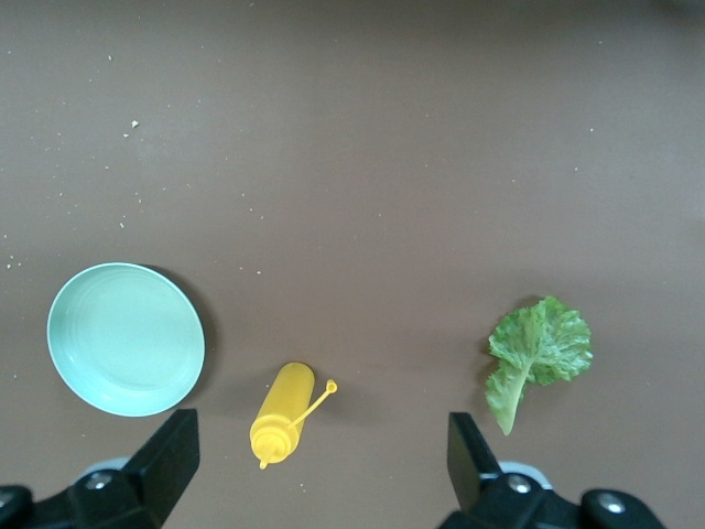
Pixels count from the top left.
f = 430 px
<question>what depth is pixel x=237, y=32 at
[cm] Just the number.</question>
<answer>48.1</answer>
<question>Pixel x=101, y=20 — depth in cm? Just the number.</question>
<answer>48.5</answer>
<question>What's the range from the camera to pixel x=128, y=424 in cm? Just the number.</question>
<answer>57.0</answer>
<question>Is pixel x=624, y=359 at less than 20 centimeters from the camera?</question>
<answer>No.</answer>
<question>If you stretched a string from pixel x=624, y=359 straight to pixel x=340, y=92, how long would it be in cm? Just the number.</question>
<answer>47.4</answer>
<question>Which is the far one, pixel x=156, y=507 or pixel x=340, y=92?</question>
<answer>pixel x=340, y=92</answer>
